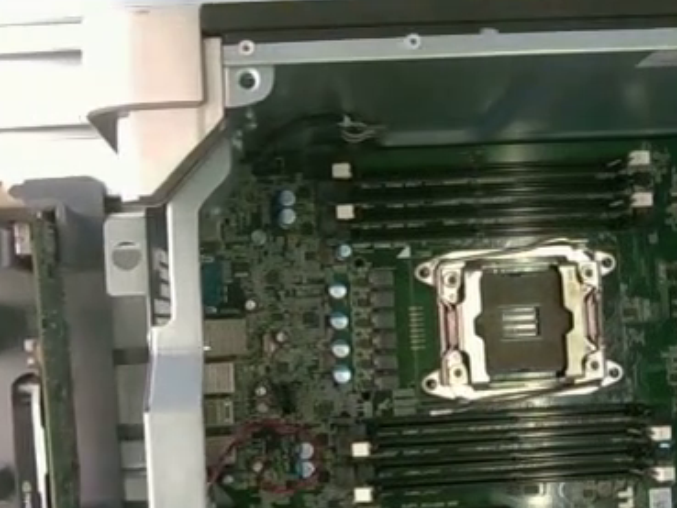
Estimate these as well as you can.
the open processor socket located at (512, 321) camera distance (millimetres) = 369
estimated depth of the surface at (39, 459) (millimetres) = 282
the surface at (617, 52) depth from viewpoint (millimetres) = 235
